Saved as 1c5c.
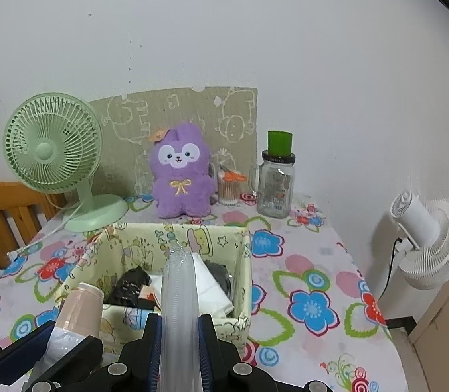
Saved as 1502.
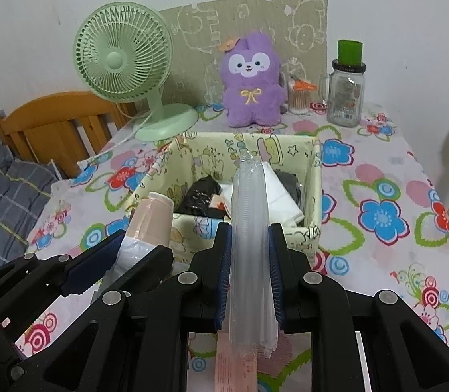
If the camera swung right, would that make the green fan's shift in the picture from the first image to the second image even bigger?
no
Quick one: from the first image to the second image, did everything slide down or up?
up
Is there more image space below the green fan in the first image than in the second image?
no
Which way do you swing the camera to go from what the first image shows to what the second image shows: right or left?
left
